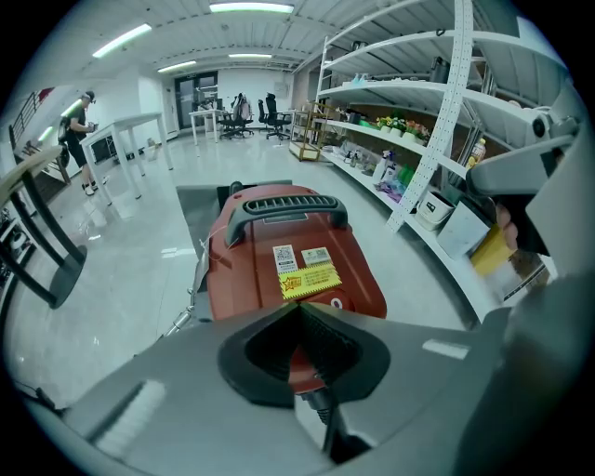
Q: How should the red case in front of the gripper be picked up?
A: Grasp it by the dark handle on its top and lift it steadily.
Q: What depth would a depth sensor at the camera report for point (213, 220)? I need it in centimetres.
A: About 29.2 cm.
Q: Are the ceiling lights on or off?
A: Switched on
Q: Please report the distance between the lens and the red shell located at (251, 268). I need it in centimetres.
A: About 12.9 cm.
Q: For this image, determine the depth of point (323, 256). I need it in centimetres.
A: About 14.6 cm.
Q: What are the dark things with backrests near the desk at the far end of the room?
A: They are office chairs.
